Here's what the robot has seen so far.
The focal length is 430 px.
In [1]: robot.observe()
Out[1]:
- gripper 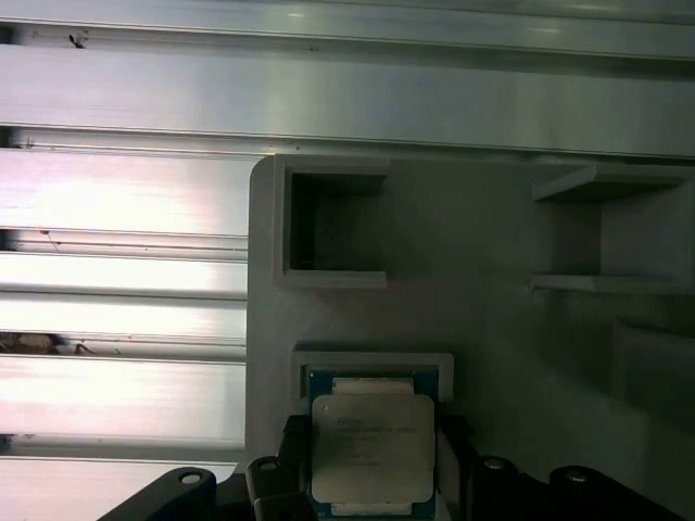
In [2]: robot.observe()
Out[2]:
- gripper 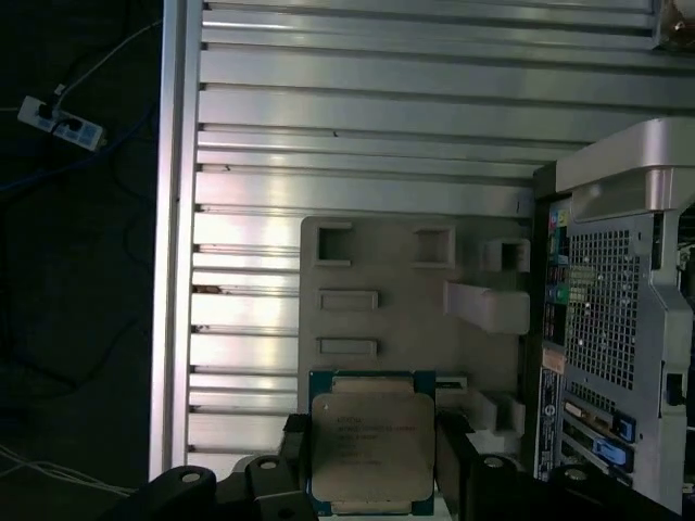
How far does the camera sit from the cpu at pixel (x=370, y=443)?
Roughly 5.8in
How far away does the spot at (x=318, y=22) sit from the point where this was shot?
Roughly 16.6in
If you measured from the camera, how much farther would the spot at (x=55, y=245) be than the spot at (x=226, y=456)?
Roughly 30.8in
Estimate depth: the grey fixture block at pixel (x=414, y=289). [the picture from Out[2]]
Roughly 16.5in
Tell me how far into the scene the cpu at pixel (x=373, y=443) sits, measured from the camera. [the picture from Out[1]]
Roughly 5.8in
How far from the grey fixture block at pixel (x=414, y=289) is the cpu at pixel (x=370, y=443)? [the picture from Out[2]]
Roughly 11.1in
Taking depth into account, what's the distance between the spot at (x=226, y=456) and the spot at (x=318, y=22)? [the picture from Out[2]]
Roughly 17.3in
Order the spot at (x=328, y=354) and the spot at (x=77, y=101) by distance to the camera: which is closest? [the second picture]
The spot at (x=328, y=354)
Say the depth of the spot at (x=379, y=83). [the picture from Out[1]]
Roughly 6.6in
